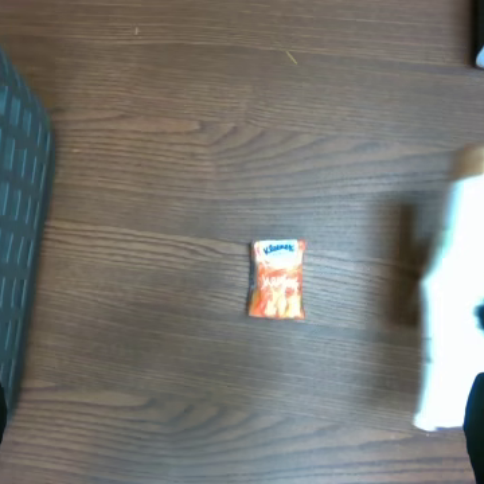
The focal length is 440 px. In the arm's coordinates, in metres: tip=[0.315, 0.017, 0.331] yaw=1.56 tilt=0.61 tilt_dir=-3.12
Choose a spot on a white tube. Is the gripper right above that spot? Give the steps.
White tube: pixel (479, 262)
Where the gripper would land: (235, 329)
Gap right in the picture ≈ 0.176 m
Gap up in the picture ≈ 0.053 m
Picture right, in the arm's axes = (cos(yaw), sin(yaw)) = (cos(1.56), sin(1.56)) = (0.011, 1.000)
Picture up, in the arm's axes = (-sin(yaw), cos(yaw)) = (-1.000, 0.011)
Move = gap right × picture right + gap up × picture up = 0.176 × (0.011, 1.000) + 0.053 × (-1.000, 0.011) = (-0.051, 0.177) m
New position = tip + move = (0.315, 0.017) + (-0.051, 0.177) = (0.264, 0.194) m
Length of the move = √((-0.051)² + 0.177²) = 0.184 m
Lined up (within 0.02 m)? 0.184 ≥ 0.02, so no
